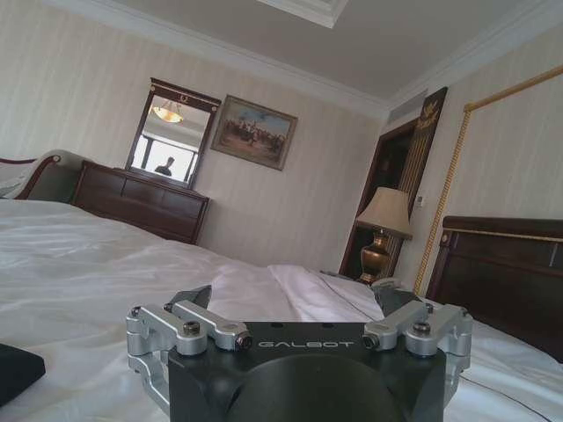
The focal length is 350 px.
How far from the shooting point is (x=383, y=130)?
3831 mm

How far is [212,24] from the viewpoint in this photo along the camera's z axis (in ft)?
10.797

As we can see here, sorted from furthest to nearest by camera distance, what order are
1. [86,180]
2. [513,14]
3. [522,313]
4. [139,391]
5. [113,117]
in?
1. [113,117]
2. [86,180]
3. [513,14]
4. [522,313]
5. [139,391]

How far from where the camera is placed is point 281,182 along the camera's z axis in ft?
12.349

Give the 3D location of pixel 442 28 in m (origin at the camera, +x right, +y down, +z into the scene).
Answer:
(1.186, -1.339, 2.468)

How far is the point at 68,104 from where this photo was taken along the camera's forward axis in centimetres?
345.4

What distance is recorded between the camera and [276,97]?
373.7 cm

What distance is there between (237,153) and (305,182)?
2.618 ft

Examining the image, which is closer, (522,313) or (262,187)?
(522,313)

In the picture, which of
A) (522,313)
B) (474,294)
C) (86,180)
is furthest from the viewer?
(86,180)

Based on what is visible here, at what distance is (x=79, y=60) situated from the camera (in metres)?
3.459

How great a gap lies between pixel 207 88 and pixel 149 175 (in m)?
1.096

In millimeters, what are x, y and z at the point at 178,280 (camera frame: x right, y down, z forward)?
(-271, 183, 936)

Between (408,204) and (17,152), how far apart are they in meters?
3.702

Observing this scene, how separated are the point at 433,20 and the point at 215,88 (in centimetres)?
214.3

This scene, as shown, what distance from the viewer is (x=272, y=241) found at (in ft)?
12.335

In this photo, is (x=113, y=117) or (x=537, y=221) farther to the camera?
(x=113, y=117)

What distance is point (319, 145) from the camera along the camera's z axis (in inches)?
150.02

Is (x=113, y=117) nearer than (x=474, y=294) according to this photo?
No

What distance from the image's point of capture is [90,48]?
3.471 metres

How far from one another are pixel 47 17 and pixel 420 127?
3.761m

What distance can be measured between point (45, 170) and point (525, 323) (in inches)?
130.53

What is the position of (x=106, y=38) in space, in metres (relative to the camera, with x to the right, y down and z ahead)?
(-1.745, -1.795, 3.489)
